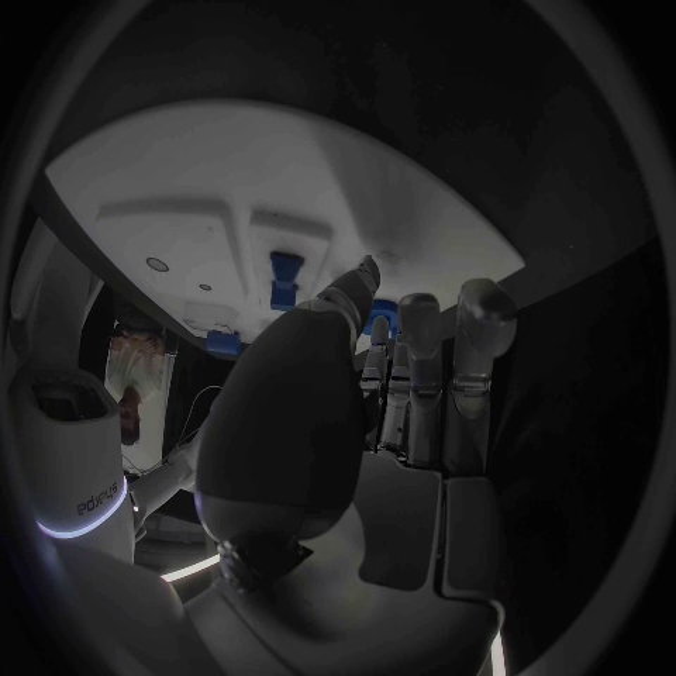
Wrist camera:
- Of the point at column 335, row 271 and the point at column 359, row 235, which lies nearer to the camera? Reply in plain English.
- Going with the point at column 359, row 235.
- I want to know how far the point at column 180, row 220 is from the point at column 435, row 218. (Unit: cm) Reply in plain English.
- The distance is about 16.1 centimeters.
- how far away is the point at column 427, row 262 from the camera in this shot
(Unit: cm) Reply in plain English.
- 14.2 centimeters or so.
